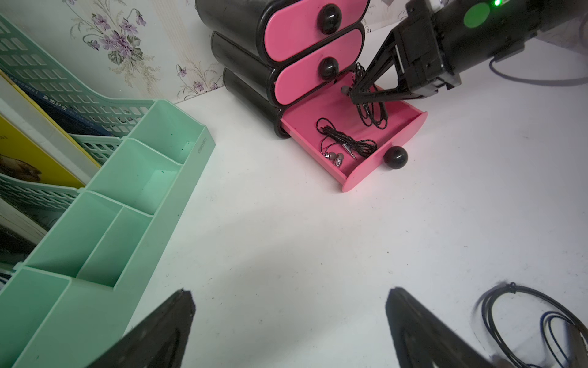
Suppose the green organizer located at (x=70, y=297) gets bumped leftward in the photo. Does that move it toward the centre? No
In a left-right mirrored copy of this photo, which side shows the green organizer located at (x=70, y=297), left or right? Right
